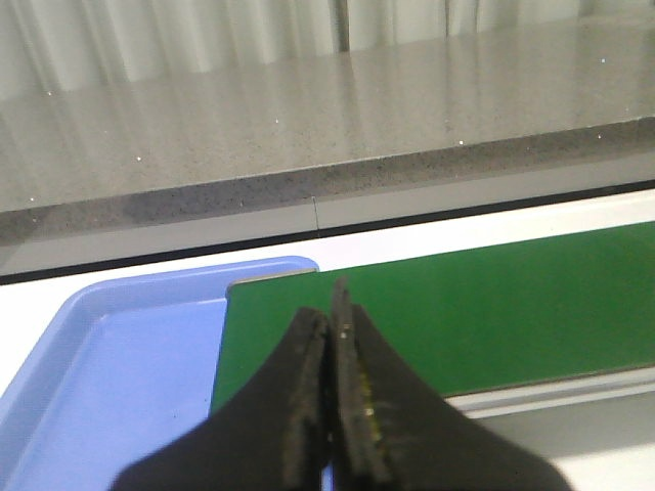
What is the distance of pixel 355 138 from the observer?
0.646m

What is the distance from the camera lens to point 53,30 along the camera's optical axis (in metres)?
1.047

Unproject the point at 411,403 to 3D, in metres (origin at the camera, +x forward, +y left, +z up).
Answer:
(0.075, -0.012, -0.027)

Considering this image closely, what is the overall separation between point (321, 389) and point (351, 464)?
20 mm

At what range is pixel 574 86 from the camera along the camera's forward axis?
2.320 ft

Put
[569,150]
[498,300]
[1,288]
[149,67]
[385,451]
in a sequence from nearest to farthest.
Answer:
[385,451]
[498,300]
[569,150]
[1,288]
[149,67]

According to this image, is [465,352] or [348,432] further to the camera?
[465,352]

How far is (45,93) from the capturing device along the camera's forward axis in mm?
1125

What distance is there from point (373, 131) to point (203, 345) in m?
0.350

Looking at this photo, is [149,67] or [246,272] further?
[149,67]

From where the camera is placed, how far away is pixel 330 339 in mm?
107

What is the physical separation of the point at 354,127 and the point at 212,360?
37.4 cm

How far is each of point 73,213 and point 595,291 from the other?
0.543m

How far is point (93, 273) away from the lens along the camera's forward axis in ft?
2.043

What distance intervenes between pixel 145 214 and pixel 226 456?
1.875 feet

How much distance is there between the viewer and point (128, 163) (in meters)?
0.673

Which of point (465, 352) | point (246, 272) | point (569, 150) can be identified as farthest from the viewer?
point (569, 150)

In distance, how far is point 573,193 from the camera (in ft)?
2.004

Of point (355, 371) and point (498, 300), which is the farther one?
point (498, 300)

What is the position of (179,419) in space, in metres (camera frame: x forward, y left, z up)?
(0.401, 0.118, -0.156)

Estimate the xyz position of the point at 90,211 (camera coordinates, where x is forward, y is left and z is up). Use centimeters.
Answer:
(59.0, 27.8, 1.3)

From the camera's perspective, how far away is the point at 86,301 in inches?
20.62

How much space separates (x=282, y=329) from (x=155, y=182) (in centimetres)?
30.5
